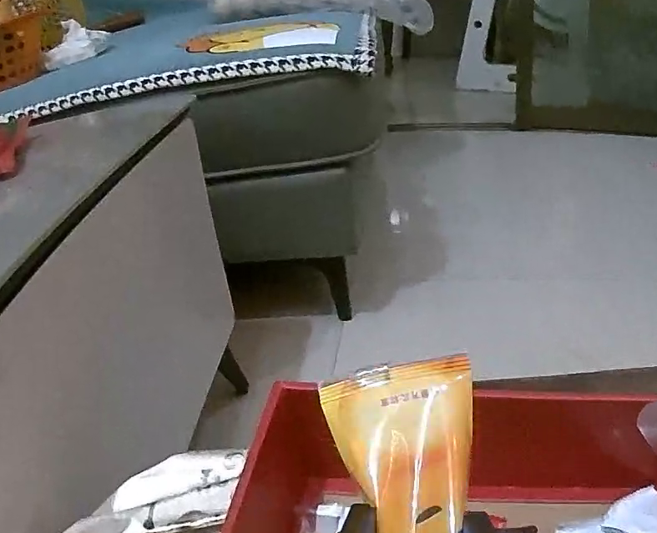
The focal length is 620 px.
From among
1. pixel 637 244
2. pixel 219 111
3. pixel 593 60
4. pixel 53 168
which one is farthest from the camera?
pixel 593 60

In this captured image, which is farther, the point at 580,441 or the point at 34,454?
the point at 34,454

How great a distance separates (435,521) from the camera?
137 millimetres

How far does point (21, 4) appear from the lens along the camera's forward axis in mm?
926

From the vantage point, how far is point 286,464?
0.952ft

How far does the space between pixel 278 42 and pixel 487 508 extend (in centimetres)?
64.5

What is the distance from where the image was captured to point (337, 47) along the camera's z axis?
2.428ft

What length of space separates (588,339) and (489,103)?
1.290m

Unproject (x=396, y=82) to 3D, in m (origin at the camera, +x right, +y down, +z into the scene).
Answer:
(0.244, -0.727, 2.352)

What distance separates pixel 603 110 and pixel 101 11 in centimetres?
140.3

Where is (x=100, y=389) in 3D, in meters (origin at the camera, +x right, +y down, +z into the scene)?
(-0.176, 0.086, 0.445)

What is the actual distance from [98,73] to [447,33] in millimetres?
2121

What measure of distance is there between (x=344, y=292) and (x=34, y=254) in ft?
1.979

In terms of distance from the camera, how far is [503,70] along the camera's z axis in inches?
80.37

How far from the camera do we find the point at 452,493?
0.140 meters

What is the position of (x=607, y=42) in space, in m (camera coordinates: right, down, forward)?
(0.774, -0.688, 1.603)

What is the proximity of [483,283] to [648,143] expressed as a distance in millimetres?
937

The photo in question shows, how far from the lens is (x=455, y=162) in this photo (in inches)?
59.31

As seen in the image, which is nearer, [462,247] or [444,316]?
[444,316]

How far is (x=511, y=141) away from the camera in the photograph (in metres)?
1.623

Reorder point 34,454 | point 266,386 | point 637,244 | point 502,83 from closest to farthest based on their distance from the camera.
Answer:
point 34,454, point 266,386, point 637,244, point 502,83

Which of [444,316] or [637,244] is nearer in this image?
[444,316]

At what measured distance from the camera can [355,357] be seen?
34.47 inches
